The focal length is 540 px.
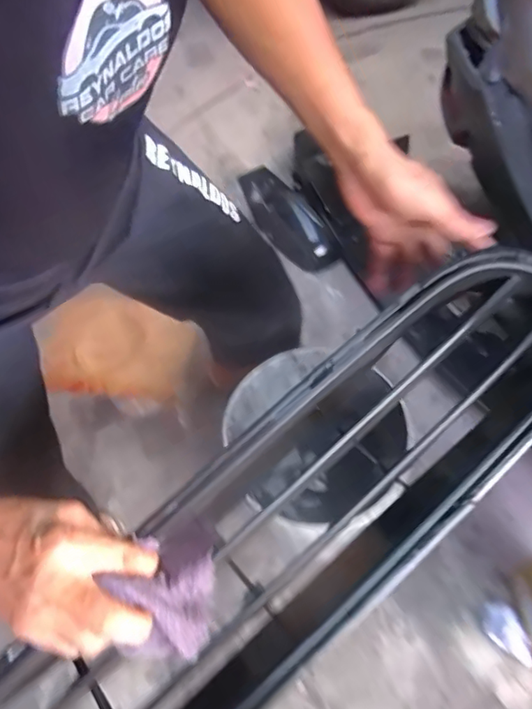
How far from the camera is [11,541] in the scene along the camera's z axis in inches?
14.88

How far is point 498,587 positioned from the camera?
1.037 m

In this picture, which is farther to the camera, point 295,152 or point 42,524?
point 295,152

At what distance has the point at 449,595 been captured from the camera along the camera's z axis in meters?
1.054

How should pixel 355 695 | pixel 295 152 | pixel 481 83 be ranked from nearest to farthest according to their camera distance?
pixel 355 695, pixel 481 83, pixel 295 152

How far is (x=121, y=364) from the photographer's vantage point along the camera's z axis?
1125mm

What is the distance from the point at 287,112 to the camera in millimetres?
1810

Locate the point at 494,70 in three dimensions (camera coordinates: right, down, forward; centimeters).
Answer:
(47.7, -59.2, 113.6)

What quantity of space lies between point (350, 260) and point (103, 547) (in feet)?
3.770

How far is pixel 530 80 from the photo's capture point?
104.3 centimetres

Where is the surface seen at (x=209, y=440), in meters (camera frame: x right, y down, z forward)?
(-0.125, 0.192, 1.210)

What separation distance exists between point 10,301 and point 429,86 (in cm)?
197.5

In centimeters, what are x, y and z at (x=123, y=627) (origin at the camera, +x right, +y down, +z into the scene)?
(-9.4, 18.0, 35.8)

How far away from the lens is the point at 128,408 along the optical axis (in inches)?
49.09

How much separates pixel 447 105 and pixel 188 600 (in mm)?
1193

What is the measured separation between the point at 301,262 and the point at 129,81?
1.148 metres

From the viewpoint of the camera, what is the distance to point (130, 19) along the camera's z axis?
0.293 m

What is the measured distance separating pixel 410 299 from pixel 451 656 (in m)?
0.839

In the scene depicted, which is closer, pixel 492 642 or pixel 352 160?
pixel 352 160

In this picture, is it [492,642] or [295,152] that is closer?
[492,642]

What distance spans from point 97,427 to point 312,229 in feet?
2.428

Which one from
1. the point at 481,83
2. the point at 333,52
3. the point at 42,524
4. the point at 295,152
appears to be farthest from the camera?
the point at 295,152

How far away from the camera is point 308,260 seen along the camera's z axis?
1458 millimetres
